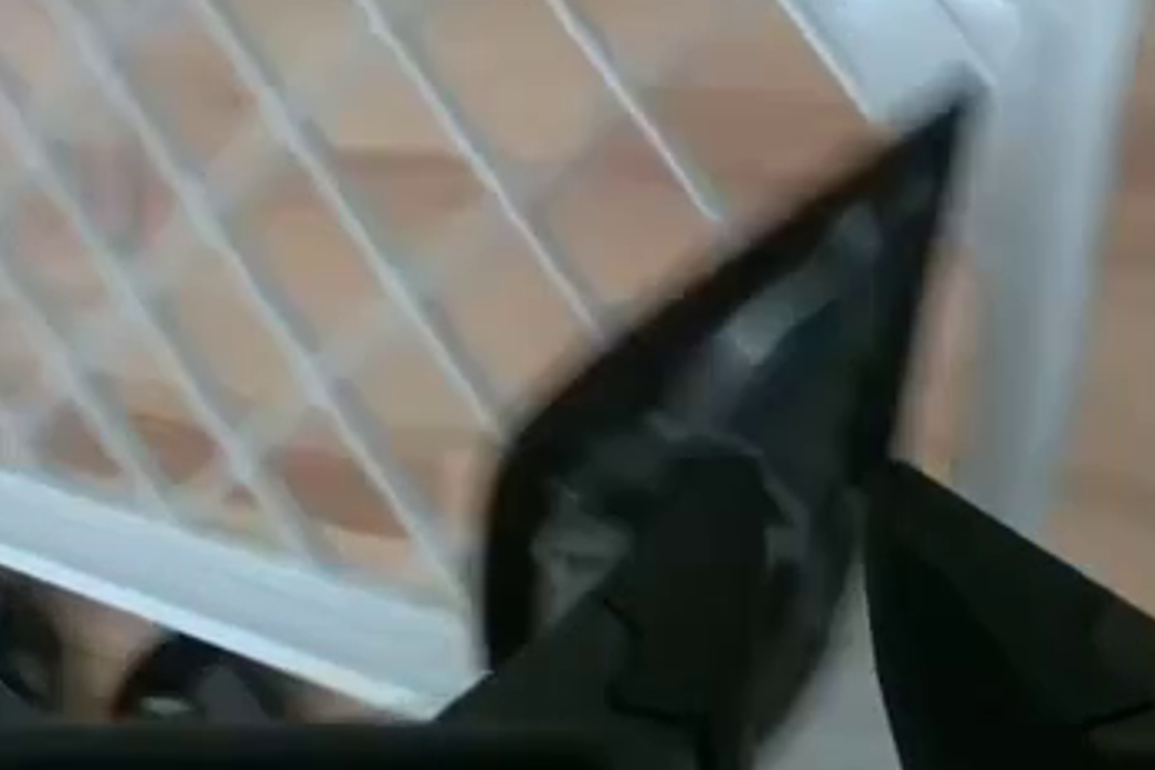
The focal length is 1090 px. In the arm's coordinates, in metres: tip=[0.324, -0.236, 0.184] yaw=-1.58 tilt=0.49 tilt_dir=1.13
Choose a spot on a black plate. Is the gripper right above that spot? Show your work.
Black plate: at (728, 393)
Where the gripper would land: (847, 486)
Gap right in the picture ~ -0.013 m
Gap up in the picture ~ 0.009 m
Picture right, in the arm's axes = (cos(yaw), sin(yaw)) = (cos(-1.58), sin(-1.58)) = (-0.009, -1.000)
Picture up, in the arm's axes = (-sin(yaw), cos(yaw)) = (1.000, -0.009)
Move = gap right * picture right + gap up * picture up = -0.013 * (-0.009, -1.000) + 0.009 * (1.000, -0.009) = (0.009, 0.013) m
Goal = tip + move = (0.324, -0.236) + (0.009, 0.013) = (0.333, -0.223) m
Length of the move = sqrt(0.009**2 + 0.013**2) = 0.016 m
Lined up (within 0.02 m)? 0.016 < 0.02, so yes
